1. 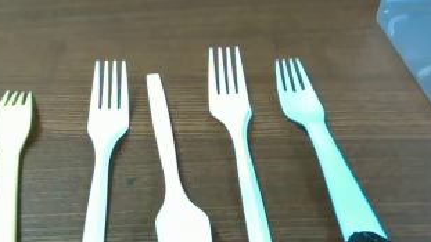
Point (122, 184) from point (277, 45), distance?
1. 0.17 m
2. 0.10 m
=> 1
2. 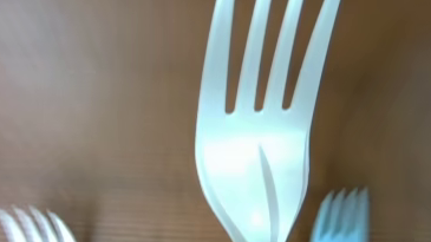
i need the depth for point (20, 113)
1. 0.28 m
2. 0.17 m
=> 2
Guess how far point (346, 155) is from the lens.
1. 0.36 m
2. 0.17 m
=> 2
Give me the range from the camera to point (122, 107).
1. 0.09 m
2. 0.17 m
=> 2
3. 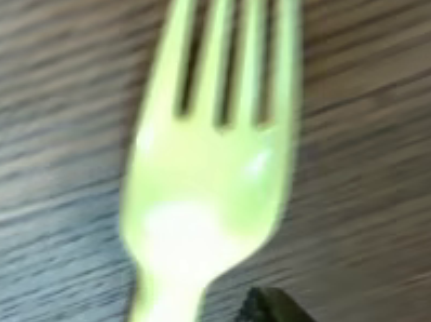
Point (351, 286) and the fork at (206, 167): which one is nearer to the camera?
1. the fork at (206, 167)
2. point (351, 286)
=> 1
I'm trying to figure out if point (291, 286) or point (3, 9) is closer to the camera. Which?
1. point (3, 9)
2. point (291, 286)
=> 1
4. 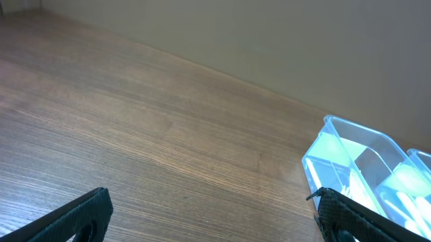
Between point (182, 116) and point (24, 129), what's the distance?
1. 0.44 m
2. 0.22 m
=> 2
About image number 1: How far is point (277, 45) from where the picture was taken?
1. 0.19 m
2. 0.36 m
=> 2
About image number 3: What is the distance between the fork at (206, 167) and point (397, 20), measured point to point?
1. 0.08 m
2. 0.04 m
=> 2
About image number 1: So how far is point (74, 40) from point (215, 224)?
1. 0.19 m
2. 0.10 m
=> 1
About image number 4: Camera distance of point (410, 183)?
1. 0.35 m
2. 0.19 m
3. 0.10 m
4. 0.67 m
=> 1
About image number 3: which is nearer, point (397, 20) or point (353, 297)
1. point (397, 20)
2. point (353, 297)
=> 1
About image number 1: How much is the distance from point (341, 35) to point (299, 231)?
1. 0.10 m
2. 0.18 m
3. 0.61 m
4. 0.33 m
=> 2
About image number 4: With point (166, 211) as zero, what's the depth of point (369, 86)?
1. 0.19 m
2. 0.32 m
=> 2
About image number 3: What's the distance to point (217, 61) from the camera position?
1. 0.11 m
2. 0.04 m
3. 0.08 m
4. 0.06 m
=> 1
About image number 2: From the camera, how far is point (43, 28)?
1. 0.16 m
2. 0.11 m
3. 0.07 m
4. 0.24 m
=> 1
